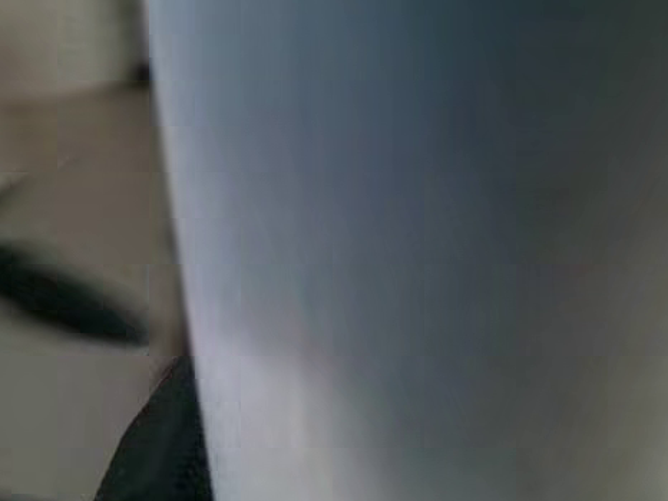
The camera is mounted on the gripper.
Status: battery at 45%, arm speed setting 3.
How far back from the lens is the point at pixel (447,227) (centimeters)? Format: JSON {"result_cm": 4.6}
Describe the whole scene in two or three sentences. A smooth, grey, metallic-looking surface is very close to the camera and fills most of the view. To its left is a blurry strip of beige and brown background with a dark, elongated shape. Another dark object shows at the bottom, partly hidden behind the grey surface.
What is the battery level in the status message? 45%
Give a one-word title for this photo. Closeup
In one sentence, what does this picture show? It shows a blurry close-up of a smooth grey surface, with dark shapes against a beige background on the left.
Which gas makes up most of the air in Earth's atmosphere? Nitrogen
